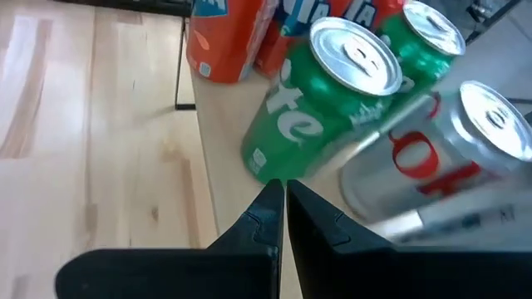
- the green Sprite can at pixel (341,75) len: 12.7 cm
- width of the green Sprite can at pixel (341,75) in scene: 5.6 cm
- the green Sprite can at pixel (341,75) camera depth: 12.9 cm
